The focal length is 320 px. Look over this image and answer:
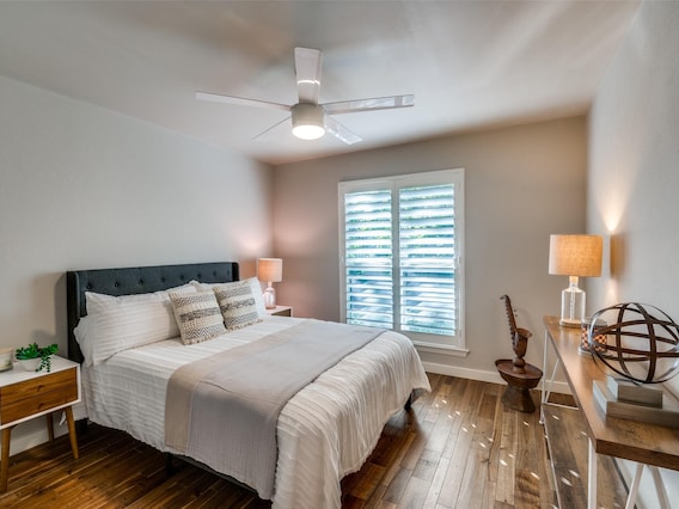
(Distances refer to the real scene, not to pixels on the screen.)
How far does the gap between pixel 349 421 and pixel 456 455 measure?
1.03 meters

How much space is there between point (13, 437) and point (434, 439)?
2.97m

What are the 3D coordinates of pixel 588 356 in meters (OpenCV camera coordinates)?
(1.37, 0.56, 1.77)

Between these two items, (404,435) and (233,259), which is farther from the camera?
(233,259)

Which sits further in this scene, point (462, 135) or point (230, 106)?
point (462, 135)

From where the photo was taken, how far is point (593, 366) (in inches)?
64.6

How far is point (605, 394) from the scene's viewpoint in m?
1.22

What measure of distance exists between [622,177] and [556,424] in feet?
6.20

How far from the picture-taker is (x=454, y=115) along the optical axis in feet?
9.58

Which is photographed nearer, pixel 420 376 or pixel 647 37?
pixel 647 37

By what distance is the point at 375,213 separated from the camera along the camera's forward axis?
388 centimetres

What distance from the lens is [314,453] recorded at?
145 centimetres

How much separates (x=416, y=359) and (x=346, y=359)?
859mm

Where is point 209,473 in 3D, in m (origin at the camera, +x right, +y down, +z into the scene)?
(-0.83, 1.40, 2.04)

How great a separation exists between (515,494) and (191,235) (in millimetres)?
3453

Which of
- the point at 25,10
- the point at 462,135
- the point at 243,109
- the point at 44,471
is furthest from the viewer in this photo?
the point at 462,135

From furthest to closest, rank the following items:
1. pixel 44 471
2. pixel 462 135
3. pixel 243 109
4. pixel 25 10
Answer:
pixel 462 135
pixel 243 109
pixel 44 471
pixel 25 10

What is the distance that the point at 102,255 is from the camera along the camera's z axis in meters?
2.70

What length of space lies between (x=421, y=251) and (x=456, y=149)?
1.15 metres

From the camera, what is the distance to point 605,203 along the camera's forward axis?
234 centimetres

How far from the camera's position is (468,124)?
3151mm

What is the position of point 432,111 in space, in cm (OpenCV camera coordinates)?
(82, -126, 283)

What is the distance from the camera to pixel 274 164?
15.0 ft
